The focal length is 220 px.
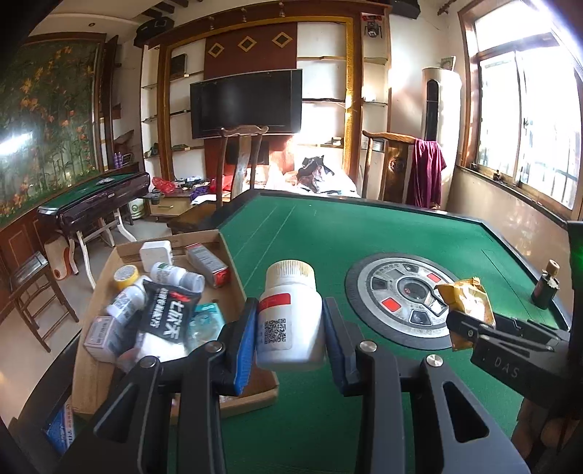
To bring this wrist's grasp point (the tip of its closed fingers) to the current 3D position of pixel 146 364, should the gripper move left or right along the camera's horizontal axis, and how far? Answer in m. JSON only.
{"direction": "left", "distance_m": 0.051}

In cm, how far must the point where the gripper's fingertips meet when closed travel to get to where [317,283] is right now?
21.0

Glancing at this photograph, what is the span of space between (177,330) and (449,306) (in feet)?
0.831

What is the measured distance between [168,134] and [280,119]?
4.833ft

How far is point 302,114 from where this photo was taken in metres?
1.974

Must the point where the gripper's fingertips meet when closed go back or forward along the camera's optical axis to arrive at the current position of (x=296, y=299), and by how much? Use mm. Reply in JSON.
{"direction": "back", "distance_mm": 29}

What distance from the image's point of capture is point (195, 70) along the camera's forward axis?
6.078ft

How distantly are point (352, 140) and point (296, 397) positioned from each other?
2.200m

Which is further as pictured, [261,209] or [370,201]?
[370,201]

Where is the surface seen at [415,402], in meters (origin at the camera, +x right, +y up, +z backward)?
(0.044, -0.055, -0.055)

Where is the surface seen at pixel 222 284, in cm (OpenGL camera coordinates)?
(-9.7, -5.7, -30.6)

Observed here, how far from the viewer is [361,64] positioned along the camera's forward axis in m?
1.549

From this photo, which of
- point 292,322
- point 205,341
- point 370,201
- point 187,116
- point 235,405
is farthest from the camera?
point 187,116

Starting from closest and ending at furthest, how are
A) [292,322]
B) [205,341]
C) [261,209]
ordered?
[292,322] < [205,341] < [261,209]

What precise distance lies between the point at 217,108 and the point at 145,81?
127.2cm

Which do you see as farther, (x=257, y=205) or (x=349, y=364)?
(x=257, y=205)

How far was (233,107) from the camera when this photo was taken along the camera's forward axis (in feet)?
6.296

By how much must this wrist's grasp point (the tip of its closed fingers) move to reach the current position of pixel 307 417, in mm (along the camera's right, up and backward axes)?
(15, -122, -28)

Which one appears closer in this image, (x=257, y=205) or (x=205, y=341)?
(x=205, y=341)

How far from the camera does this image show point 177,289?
227 millimetres

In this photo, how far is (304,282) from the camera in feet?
0.365

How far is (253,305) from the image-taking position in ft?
0.348

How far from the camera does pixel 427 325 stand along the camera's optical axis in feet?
0.808

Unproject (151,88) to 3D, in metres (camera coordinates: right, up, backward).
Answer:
(-1.784, 2.002, -1.927)

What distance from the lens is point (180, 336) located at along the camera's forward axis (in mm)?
176

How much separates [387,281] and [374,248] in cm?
11.1

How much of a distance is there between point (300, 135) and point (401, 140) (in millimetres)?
1238
